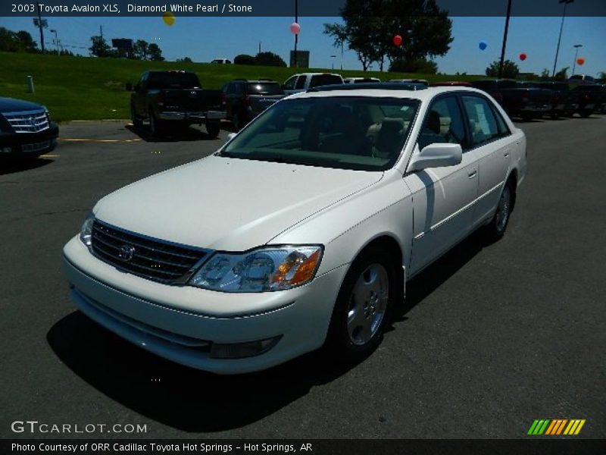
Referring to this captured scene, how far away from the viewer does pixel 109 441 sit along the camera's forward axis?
230cm

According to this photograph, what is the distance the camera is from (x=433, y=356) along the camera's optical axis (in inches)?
119

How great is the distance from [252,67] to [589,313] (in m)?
57.0

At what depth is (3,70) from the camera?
34.3 m

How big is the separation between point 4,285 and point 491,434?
378cm

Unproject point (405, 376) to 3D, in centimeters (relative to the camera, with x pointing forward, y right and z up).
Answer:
(280, 62, -89)

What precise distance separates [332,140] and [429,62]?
79.1 m

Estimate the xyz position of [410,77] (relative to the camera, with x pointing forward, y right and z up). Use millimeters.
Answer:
(51906, 12005, 16639)

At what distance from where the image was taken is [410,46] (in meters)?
79.7

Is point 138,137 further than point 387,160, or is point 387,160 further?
point 138,137

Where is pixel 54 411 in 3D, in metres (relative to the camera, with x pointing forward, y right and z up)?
(2.47, -1.32, -0.97)

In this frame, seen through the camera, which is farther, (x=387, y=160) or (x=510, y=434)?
(x=387, y=160)

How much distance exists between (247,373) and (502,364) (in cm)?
160

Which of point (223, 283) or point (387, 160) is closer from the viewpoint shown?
point (223, 283)

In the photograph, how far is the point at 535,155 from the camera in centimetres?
1193

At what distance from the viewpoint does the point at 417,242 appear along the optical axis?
3.26m

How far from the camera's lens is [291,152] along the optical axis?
367cm

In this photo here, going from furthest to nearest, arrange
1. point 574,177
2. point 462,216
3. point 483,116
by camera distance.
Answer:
point 574,177, point 483,116, point 462,216

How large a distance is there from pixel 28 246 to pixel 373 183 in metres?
3.72

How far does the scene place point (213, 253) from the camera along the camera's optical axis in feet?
7.71

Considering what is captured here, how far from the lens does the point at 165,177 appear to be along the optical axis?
344cm

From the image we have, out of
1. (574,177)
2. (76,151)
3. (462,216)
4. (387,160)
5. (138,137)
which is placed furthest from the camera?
(138,137)

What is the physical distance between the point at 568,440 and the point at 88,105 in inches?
900
